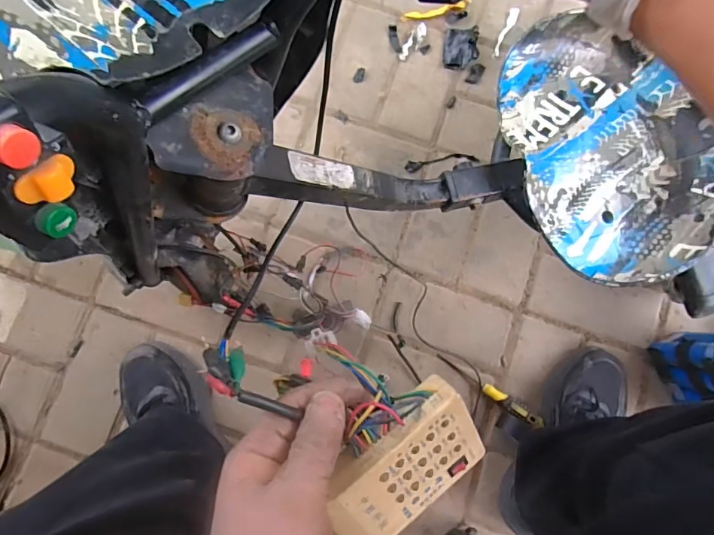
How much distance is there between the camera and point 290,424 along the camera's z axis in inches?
10.09

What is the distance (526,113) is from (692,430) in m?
0.369

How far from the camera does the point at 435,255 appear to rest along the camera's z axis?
70.2 centimetres

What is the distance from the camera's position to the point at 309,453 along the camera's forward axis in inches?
9.40

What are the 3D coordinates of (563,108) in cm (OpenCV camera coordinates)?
(24.7, -19.0, 55.9)

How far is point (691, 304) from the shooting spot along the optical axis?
567 millimetres

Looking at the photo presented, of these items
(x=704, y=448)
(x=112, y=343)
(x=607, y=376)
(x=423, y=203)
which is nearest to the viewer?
(x=704, y=448)

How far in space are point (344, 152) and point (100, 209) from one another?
0.432 meters

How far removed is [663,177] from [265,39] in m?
0.521

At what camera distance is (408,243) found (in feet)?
2.318

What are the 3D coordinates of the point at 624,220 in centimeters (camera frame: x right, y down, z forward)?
(31.2, -5.5, 54.5)

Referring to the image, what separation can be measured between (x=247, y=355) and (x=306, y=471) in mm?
490

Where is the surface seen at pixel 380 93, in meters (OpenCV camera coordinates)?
(0.037, -0.273, 0.742)

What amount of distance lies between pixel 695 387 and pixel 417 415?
1.718 feet

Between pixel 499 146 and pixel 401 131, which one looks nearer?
pixel 499 146

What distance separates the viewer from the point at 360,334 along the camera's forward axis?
27.21 inches

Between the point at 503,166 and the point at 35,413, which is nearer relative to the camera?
the point at 503,166

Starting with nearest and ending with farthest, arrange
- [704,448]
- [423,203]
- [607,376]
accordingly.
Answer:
[704,448]
[423,203]
[607,376]

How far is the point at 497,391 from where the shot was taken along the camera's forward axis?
0.658m

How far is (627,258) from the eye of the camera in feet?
1.752

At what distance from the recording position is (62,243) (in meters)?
0.329

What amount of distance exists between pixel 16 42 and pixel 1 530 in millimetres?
329
